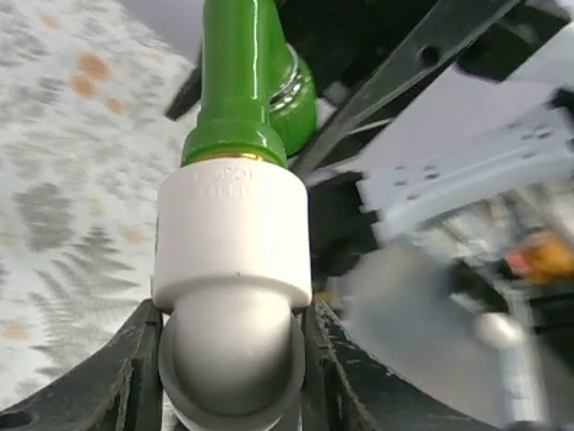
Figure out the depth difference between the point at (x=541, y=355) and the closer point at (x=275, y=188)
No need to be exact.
105 in
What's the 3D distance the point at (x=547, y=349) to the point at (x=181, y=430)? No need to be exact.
108 in
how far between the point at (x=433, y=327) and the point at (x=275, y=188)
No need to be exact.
30 in
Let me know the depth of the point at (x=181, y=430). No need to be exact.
18 in
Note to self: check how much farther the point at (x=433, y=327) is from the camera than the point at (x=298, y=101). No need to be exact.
25 in
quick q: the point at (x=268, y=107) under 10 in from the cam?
yes
